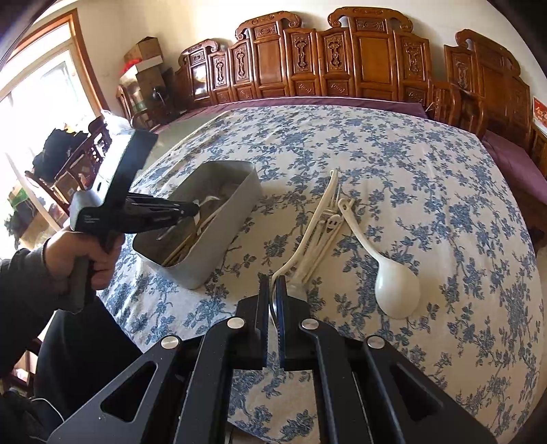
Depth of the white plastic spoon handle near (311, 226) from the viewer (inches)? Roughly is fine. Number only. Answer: 11
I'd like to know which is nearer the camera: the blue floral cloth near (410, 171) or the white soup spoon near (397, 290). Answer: white soup spoon
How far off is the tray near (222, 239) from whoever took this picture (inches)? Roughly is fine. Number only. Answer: 11
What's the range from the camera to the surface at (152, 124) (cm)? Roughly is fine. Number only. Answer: 150
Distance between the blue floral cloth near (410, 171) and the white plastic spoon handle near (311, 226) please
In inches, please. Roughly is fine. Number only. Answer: 9
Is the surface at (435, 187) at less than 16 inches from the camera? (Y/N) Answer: Y
